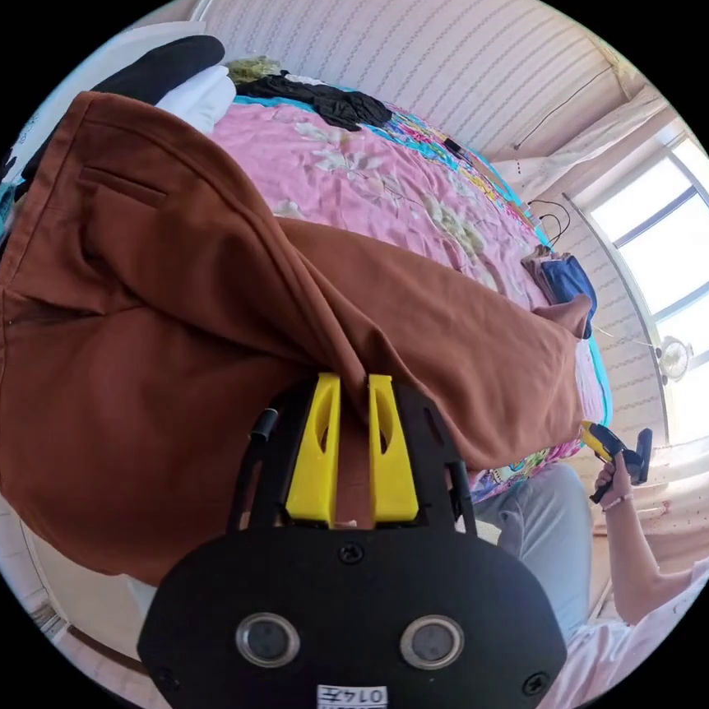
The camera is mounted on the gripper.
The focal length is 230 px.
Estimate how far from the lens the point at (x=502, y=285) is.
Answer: About 42.4 centimetres.
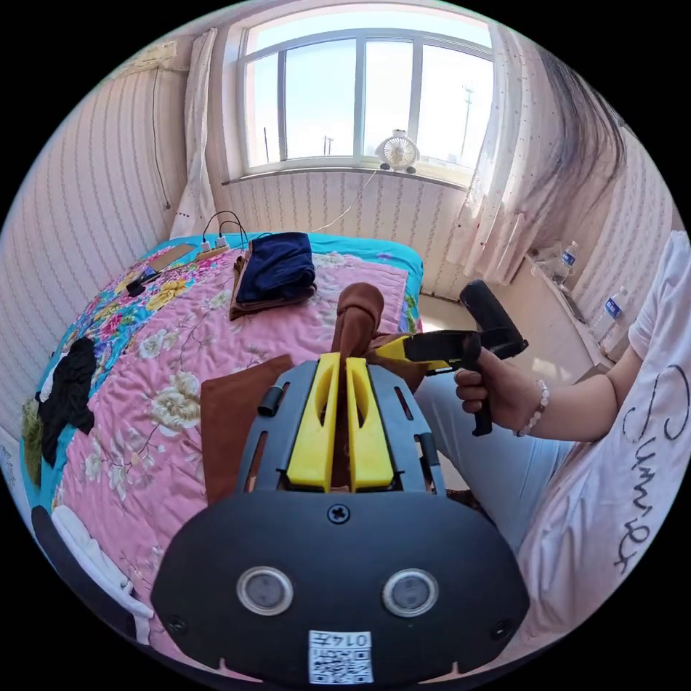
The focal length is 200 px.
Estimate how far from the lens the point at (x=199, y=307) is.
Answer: About 64.4 centimetres.
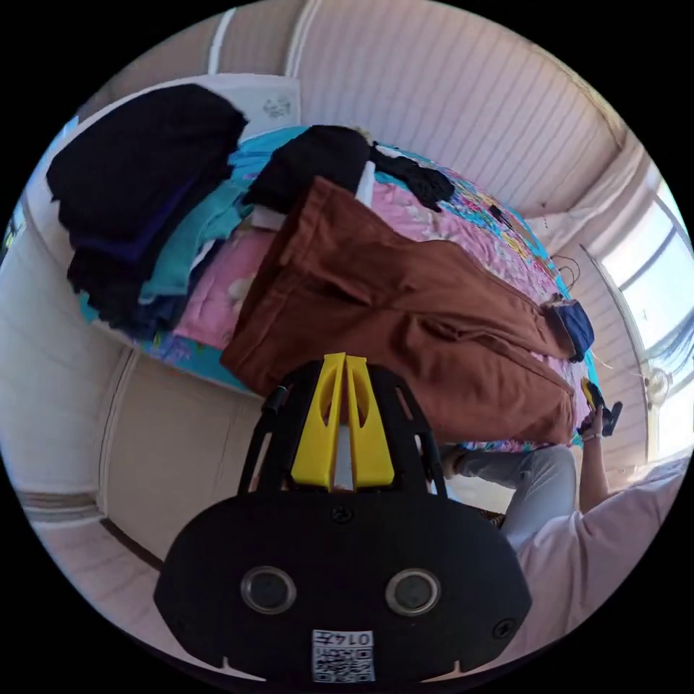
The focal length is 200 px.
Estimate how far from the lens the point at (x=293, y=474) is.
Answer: About 6.1 centimetres.
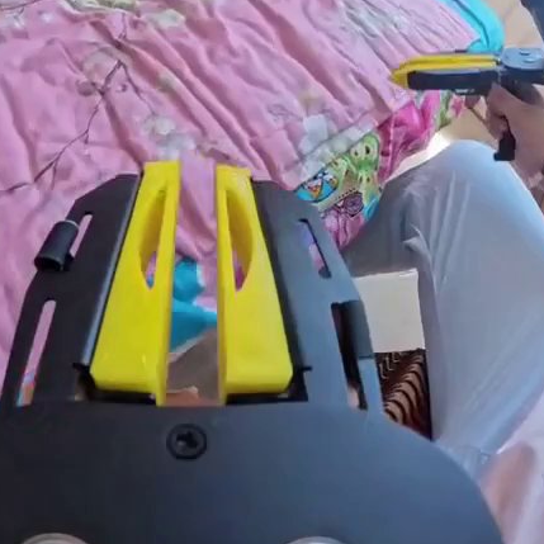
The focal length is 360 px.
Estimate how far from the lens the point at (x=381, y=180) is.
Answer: About 56.1 centimetres.
